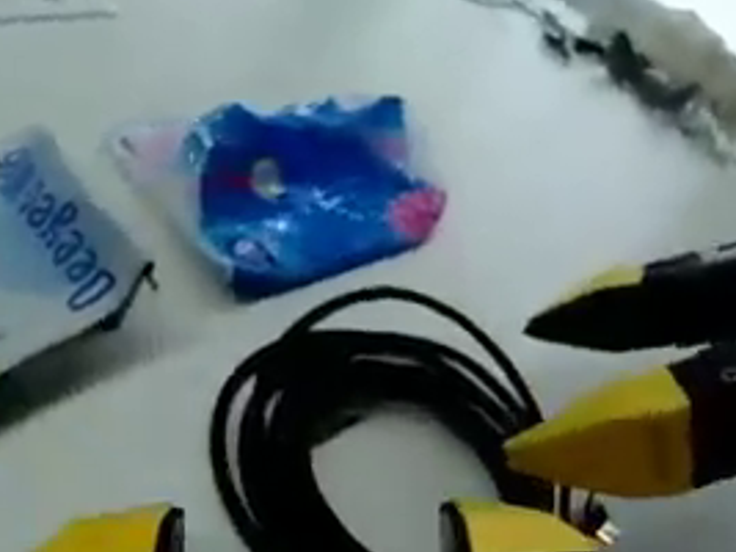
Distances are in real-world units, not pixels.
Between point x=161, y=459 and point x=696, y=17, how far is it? Roughly 148.3 cm
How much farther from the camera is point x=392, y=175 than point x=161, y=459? Roughly 13.6 cm
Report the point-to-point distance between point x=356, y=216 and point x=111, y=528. Roughly 18.6 cm
